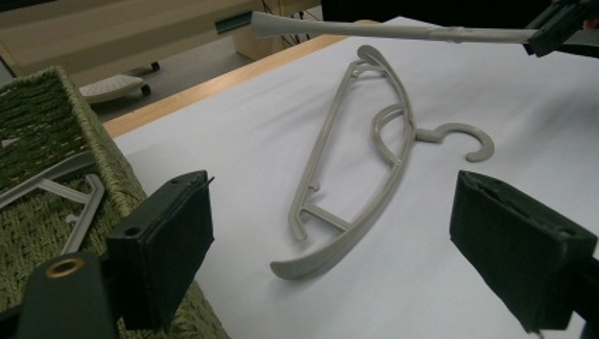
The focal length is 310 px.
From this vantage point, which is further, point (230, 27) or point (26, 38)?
point (230, 27)

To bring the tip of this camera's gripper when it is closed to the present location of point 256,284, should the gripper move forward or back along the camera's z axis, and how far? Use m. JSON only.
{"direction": "forward", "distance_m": 0.126}

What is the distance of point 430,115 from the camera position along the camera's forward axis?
38.9 cm

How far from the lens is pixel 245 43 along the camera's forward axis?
6.535 ft

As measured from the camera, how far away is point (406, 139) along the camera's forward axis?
0.346 meters

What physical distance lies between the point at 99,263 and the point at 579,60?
0.631 m

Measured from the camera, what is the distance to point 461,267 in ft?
0.776

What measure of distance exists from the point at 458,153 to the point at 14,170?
46.1 centimetres

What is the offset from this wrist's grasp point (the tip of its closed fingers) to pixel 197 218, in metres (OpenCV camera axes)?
(-0.039, 0.007, -0.026)

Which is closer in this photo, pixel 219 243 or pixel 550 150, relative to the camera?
pixel 219 243

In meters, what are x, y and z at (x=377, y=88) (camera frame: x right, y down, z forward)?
(0.114, -0.119, 0.450)

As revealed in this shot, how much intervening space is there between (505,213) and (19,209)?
41.6 cm

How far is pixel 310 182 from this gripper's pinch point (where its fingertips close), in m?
0.185

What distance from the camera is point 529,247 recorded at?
6.8cm

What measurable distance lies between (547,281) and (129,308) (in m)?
0.090

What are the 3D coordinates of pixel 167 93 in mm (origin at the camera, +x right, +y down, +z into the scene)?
(-763, -432, 1755)

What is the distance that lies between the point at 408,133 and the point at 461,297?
0.189m

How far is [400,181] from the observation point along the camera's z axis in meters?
0.310

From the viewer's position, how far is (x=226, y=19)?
1.507 metres

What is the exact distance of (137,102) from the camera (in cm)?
170.9

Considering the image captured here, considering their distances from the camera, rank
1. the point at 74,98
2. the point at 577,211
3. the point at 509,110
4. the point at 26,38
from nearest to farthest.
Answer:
1. the point at 74,98
2. the point at 577,211
3. the point at 509,110
4. the point at 26,38

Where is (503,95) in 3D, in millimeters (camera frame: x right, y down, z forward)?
(273, -99, 408)

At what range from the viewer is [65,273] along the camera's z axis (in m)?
0.059

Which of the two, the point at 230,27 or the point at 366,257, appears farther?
the point at 230,27

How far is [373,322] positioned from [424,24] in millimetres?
599

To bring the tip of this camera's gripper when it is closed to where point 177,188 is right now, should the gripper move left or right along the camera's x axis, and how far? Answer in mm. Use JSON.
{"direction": "left", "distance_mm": 44}

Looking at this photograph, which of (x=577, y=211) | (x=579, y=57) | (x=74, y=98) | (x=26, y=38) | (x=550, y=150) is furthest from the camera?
(x=26, y=38)
